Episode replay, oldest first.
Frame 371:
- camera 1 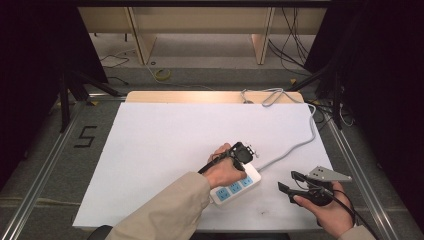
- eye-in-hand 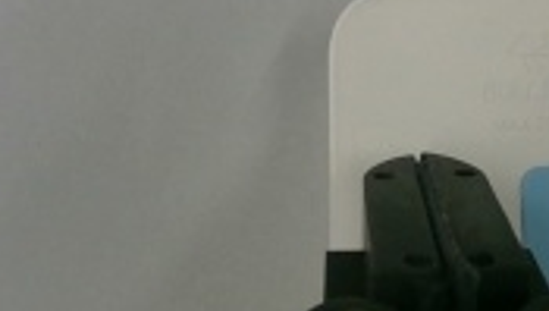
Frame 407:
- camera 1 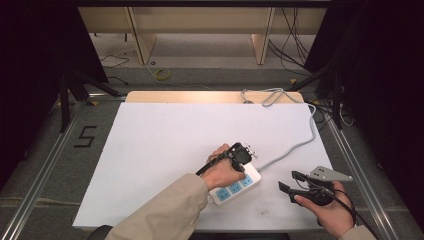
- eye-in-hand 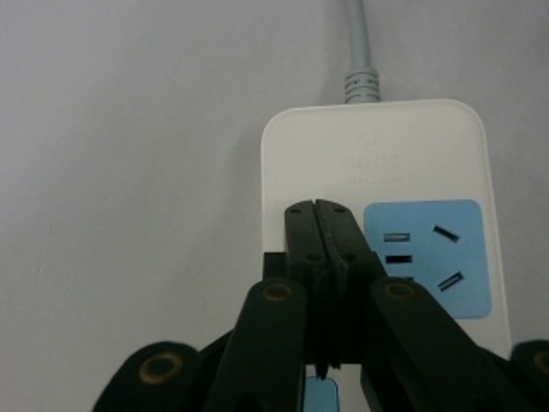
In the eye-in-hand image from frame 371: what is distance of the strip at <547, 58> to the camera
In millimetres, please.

112mm

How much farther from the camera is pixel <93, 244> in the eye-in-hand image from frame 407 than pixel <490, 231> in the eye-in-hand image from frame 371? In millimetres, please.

80mm

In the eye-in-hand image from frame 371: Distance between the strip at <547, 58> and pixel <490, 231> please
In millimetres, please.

47mm

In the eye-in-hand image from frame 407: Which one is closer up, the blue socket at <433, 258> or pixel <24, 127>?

the blue socket at <433, 258>

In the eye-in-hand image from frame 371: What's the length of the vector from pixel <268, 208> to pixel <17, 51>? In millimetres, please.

72mm

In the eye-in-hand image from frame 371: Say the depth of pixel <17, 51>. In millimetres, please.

171mm

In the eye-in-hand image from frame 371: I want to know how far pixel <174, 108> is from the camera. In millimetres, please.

159mm

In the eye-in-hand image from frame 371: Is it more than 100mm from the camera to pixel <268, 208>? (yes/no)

yes

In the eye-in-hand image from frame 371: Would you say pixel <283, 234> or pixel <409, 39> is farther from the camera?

pixel <283, 234>

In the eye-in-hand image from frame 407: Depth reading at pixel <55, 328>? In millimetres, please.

154mm

